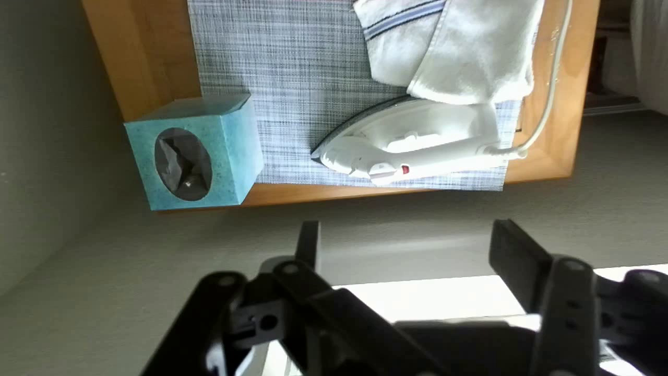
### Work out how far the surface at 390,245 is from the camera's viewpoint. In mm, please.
The estimated depth of the surface at 390,245 from the camera is 604 millimetres.

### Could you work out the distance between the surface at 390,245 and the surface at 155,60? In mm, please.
Straight-line distance, the surface at 390,245 to the surface at 155,60: 431 millimetres.

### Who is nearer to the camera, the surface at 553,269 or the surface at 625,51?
Of the surface at 553,269 and the surface at 625,51, the camera is closer to the surface at 553,269.

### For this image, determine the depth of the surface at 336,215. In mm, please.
The surface at 336,215 lies at roughly 687 millimetres from the camera.

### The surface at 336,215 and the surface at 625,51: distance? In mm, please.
Between the surface at 336,215 and the surface at 625,51, the distance is 706 millimetres.

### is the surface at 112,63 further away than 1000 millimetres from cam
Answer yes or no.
No

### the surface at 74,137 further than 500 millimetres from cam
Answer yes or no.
Yes

